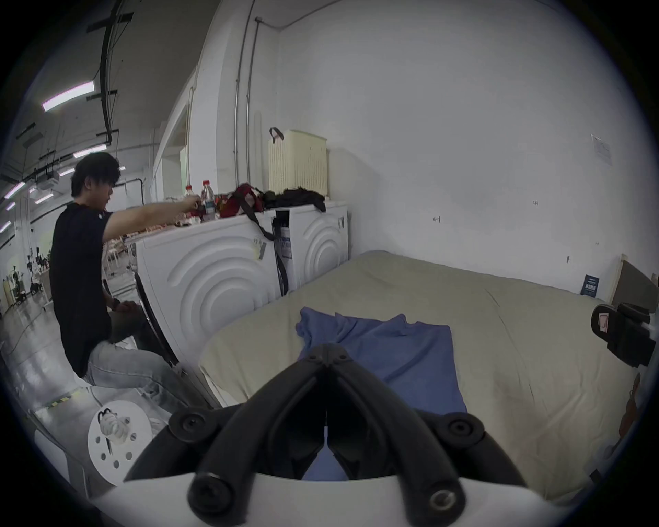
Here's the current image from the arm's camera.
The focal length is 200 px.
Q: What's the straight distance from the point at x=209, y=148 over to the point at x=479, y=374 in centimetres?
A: 204.3
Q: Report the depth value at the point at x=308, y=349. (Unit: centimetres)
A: 47.9
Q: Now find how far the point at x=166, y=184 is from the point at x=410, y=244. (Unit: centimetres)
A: 450.0
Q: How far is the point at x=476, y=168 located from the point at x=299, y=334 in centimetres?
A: 124.1
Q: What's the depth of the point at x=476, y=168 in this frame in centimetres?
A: 83.1
